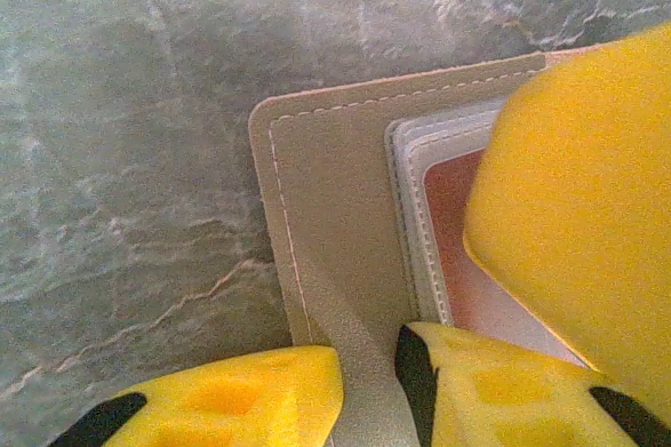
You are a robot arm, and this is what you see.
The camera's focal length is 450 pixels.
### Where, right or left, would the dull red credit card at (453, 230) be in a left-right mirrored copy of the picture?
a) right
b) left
b

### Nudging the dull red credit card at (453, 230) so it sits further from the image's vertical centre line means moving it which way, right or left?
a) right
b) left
a

